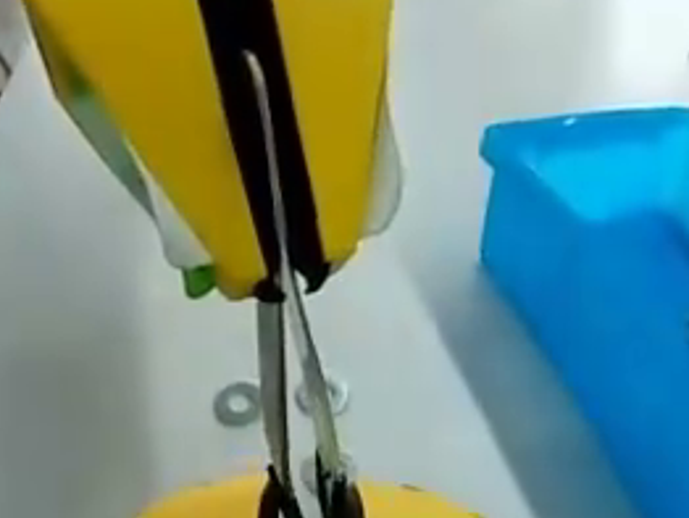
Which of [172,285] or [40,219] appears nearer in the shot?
[172,285]

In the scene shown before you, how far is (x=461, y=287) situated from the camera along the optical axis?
7.91 inches

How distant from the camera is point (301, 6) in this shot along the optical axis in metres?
0.06

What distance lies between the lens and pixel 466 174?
255 mm

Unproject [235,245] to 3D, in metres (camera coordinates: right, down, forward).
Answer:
(-0.012, -0.001, 0.061)

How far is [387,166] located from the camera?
65 mm

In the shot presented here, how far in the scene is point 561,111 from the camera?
1.015 feet

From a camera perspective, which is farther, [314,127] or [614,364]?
[614,364]

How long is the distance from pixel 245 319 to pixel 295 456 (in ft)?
0.18

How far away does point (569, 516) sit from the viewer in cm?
13.5

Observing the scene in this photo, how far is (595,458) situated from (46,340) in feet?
0.61

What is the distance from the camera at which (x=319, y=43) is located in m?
0.06

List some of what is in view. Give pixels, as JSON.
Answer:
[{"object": "tweezers", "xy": [301, 427]}]

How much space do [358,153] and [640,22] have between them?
56.1cm

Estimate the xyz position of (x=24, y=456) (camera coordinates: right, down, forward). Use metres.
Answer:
(-0.096, 0.062, 0.142)

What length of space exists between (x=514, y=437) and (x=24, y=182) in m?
0.25

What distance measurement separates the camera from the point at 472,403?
0.16 meters

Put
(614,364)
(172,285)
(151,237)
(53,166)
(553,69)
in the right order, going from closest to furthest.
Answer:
(614,364) → (172,285) → (151,237) → (53,166) → (553,69)
